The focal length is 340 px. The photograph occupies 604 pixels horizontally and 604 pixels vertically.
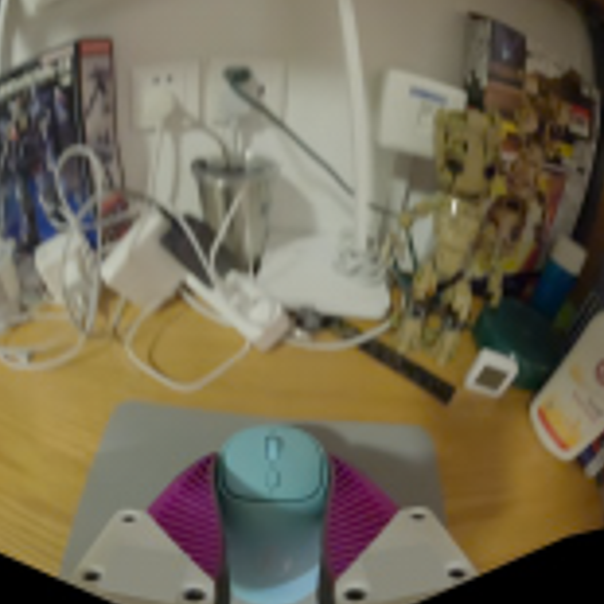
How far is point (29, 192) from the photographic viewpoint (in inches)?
12.38

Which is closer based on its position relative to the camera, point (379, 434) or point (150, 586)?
point (150, 586)

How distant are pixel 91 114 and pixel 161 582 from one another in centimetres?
41.6

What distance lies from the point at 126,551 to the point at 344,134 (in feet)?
1.346

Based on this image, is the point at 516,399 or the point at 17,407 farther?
the point at 516,399

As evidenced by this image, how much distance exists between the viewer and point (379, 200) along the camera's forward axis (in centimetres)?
40.4

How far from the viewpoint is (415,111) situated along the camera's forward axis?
0.296 m

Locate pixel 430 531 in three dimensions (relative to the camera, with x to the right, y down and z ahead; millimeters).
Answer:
(43, 71, 83)

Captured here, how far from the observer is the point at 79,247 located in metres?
0.323

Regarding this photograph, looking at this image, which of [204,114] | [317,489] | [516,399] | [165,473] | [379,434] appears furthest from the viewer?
[204,114]

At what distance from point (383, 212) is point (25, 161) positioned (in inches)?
17.40

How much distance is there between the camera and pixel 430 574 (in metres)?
0.063

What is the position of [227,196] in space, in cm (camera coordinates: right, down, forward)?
(-7.1, -10.4, 31.9)

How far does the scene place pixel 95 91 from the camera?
276mm

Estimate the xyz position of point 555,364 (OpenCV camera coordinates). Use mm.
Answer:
(277, 59, 285)

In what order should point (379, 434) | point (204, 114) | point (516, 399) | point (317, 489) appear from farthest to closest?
point (204, 114) → point (516, 399) → point (379, 434) → point (317, 489)

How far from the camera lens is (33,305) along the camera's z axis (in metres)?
0.321

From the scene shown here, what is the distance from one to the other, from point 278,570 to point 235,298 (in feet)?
0.753

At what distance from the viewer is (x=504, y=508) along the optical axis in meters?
0.199

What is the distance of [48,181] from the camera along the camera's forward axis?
0.309m

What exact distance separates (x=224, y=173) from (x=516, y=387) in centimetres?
37.4

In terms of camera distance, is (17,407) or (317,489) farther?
(17,407)

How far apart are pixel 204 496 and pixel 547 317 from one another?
0.438 metres
